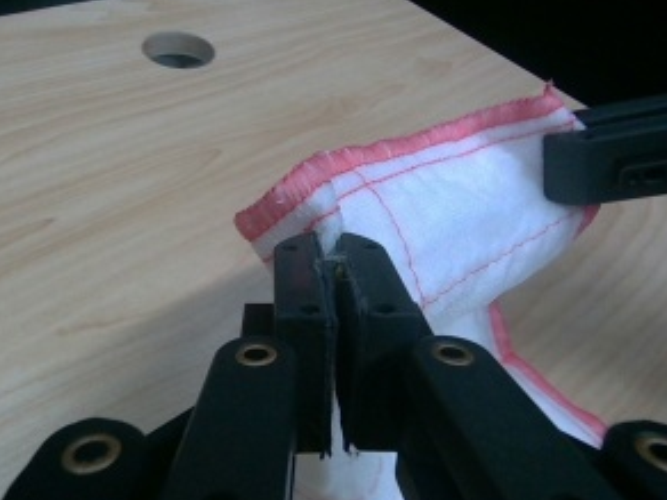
The estimated distance from the cloth at 435,204 to the spot at pixel 352,389 is 7 centimeters.
In this image, the depth of the cloth at 435,204 is roughly 13 centimeters.
The z-distance from the camera to the spot at pixel 391,307 is 8 centimeters.
In camera coordinates, the spot at pixel 307,334 has a depth of 8 centimeters.
